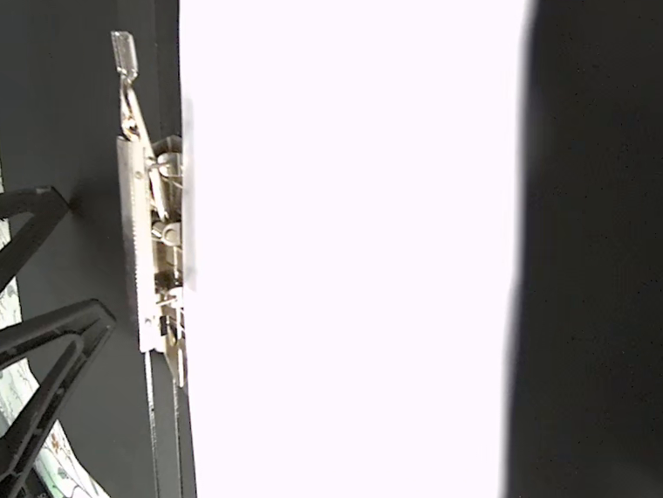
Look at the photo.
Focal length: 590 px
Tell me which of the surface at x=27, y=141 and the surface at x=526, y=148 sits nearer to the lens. The surface at x=526, y=148 is the nearer one.
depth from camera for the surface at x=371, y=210 About 14 cm from the camera.
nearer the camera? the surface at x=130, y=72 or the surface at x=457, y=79 The surface at x=457, y=79 sits closer.
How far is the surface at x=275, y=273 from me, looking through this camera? The depth is 18 cm.
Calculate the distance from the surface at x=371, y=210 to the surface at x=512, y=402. Around 5 cm, point to point.
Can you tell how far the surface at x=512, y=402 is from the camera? Around 12 cm.
